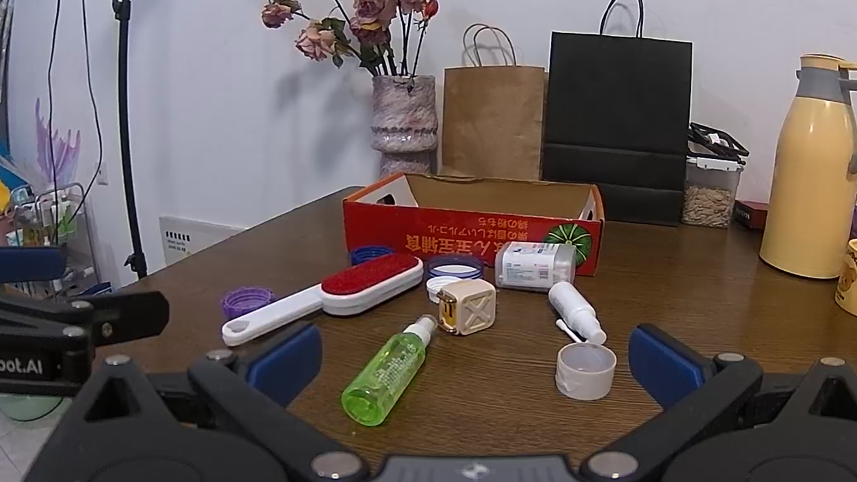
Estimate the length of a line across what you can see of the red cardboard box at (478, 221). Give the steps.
True size ≈ 32.4 cm
Endpoints: (343, 212), (601, 230)
Size in pixels = √((601 − 343)² + (230 − 212)²) = 259 px
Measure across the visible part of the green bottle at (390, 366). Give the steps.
True size ≈ 3.1 cm
Endpoints: (375, 355), (410, 381)
Size in pixels = √((410 − 375)² + (381 − 355)²) = 44 px
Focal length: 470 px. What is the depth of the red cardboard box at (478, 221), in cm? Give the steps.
Depth = focal length × true size / size in pixels = 470 × 32.4 / 259 = 58.8 cm
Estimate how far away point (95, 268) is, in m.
1.445
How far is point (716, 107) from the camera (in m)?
0.824
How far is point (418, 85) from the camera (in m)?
0.856
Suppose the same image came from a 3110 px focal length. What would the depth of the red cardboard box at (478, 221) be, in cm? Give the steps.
Depth = focal length × true size / size in pixels = 3110 × 32.4 / 259 = 389.1 cm
